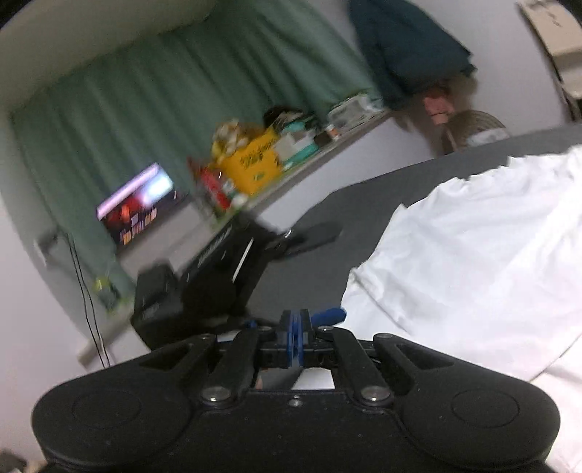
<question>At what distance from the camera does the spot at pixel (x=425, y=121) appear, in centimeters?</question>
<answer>From the lens, the spot at pixel (x=425, y=121) is about 140.3cm away.</answer>
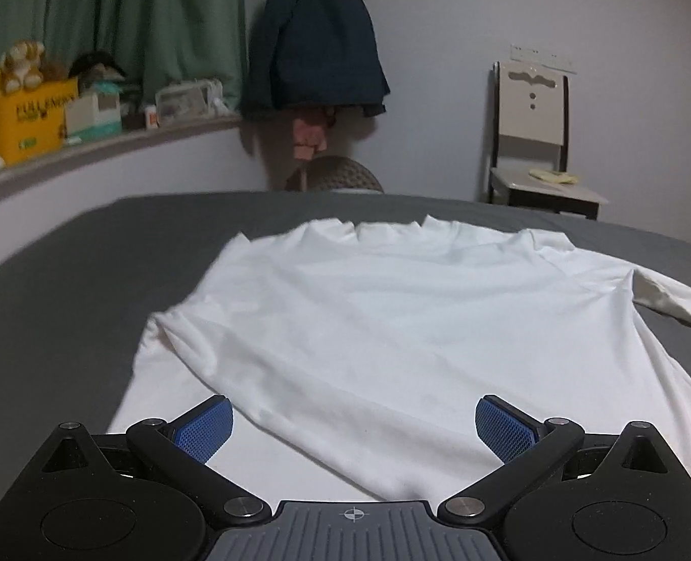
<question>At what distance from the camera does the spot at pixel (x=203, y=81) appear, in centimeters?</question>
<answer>From the lens, the spot at pixel (x=203, y=81) is about 118.4cm away.</answer>
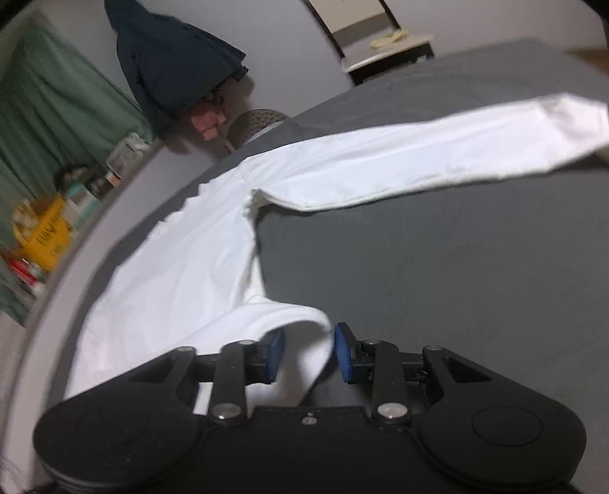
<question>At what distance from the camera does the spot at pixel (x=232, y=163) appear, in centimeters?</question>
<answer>From the lens, the spot at pixel (x=232, y=163) is about 59.8cm away.</answer>
